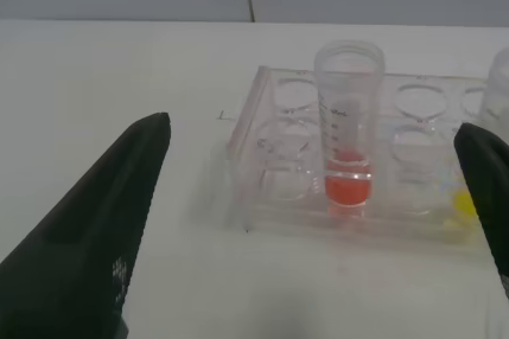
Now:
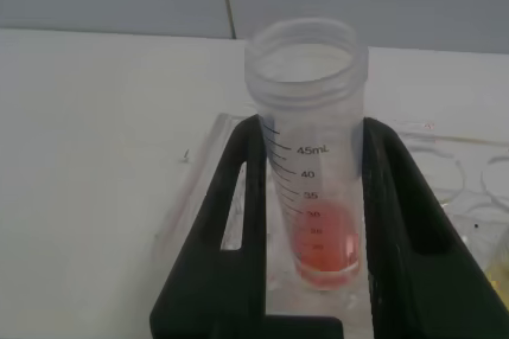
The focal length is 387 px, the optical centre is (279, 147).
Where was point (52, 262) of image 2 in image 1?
hidden
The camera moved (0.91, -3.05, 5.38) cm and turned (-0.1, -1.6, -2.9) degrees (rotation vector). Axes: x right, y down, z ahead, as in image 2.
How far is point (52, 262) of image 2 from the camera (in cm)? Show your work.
Same point in image 1: hidden, so can't triangulate
Estimated depth ≈ 22.6 cm
